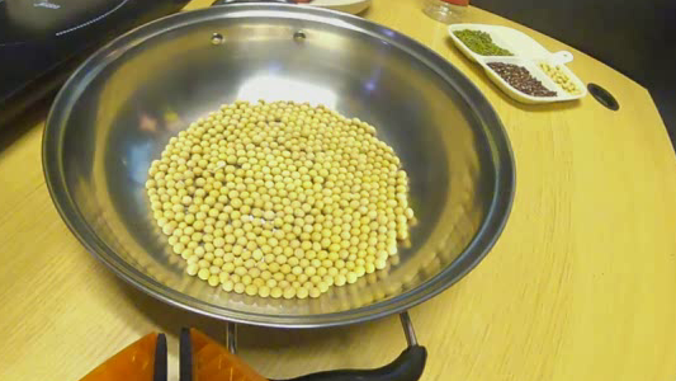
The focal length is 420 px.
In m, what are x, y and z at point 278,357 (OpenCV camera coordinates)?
(-0.024, 0.096, 0.192)

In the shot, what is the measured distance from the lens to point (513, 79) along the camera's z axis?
40.5 cm

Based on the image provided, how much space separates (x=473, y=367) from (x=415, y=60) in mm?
230

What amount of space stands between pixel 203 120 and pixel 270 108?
5.2cm

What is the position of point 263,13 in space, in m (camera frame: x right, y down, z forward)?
(-0.049, -0.156, 0.289)

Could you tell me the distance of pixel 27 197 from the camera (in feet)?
0.680

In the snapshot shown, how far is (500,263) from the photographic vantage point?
0.259 m

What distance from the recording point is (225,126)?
278 millimetres

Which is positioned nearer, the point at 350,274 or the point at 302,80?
the point at 350,274

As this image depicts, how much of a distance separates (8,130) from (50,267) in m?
0.154

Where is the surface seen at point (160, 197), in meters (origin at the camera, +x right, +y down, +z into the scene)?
(-0.105, 0.005, 0.226)

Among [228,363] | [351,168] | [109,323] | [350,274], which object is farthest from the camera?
[351,168]

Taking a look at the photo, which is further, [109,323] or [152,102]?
[152,102]

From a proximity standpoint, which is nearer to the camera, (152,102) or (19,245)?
(19,245)

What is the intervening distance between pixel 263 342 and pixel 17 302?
13.8cm

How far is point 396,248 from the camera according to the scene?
0.242 m

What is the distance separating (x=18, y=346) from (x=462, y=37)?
0.535 metres

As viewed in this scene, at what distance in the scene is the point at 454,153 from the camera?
0.866 ft

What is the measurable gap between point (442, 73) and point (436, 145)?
2.27 inches

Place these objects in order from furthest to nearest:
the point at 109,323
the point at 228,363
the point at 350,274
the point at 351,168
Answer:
the point at 351,168
the point at 350,274
the point at 109,323
the point at 228,363

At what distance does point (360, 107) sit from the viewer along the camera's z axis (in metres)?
0.308

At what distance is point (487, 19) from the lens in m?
0.544

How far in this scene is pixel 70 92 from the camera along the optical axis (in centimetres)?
19.2
